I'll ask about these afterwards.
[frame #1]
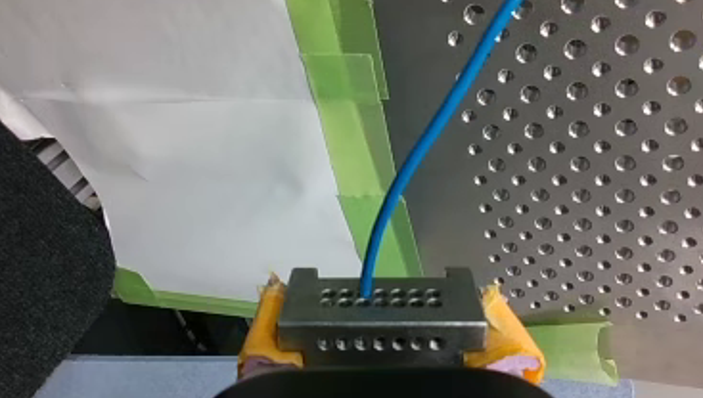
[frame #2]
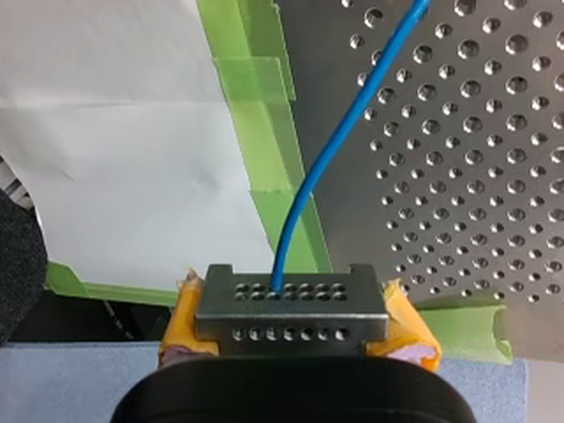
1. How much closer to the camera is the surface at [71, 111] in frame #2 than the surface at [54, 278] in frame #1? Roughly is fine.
11 centimetres
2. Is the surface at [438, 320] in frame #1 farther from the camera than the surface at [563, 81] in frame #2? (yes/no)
no
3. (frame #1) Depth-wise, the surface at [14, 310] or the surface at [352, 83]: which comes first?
the surface at [352, 83]
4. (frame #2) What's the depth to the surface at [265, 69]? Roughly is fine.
approx. 29 centimetres
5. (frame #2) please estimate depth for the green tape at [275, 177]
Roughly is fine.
approx. 34 centimetres
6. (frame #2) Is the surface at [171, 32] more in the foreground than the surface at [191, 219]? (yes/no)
yes
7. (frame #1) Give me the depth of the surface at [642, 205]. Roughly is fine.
approx. 28 centimetres
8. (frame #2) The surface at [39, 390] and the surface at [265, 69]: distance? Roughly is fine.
approx. 44 centimetres
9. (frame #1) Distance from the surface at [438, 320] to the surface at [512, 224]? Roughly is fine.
approx. 22 centimetres
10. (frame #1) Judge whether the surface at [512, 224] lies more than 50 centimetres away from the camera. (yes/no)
no
